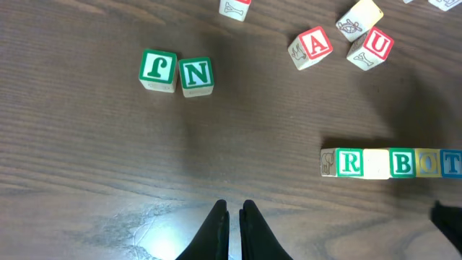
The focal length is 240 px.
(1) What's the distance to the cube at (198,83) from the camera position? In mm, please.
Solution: 216 millimeters
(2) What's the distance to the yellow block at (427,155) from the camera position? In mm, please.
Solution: 242 millimeters
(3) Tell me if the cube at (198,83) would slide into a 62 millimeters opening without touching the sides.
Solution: yep
